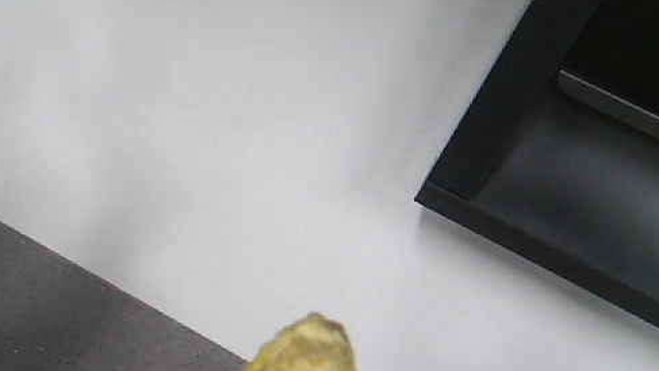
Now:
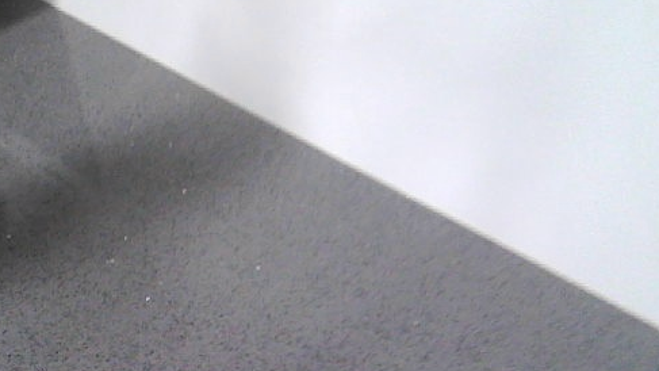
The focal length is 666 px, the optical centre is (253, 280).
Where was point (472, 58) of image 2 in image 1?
[166, 183]
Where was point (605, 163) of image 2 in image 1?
[267, 273]
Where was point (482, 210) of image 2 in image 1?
[182, 304]
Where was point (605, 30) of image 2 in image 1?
[259, 176]
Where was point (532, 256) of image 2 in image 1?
[222, 342]
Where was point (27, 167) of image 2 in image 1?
out of view
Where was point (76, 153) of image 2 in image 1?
out of view
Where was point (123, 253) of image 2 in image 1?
out of view
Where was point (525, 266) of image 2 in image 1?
[217, 351]
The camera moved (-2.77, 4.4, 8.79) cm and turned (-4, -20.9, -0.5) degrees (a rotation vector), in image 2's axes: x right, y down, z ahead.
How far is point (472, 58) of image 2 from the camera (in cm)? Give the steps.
Match in image 1: (166, 183)
Lens distortion: small
Without the rotation = (166, 183) rotated by (4, 20.9, 0.5) degrees = (414, 132)
Disparity in y = 132 - 58 = 74 px
Pixels from centre = 132 - 280 = -148 px
Depth = (focal length * move down - pixels from centre * move ahead) / disparity = (666 * 4.4 - (-148) * 8.79) / 74 = (2930.4 - (-1300.92)) / 74 = 4231.32 / 74 = 57.2 cm
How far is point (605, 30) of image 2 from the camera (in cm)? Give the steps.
Match in image 1: (259, 176)
Lens distortion: small
Without the rotation = (259, 176) rotated by (4, 20.9, 0.5) degrees = (518, 119)
Disparity in y = 119 - 30 = 89 px
Pixels from centre = 119 - 280 = -161 px
Depth = (focal length * move down - pixels from centre * move ahead) / disparity = (666 * 4.4 - (-161) * 8.79) / 89 = (2930.4 - (-1415.19)) / 89 = 4345.59 / 89 = 48.8 cm
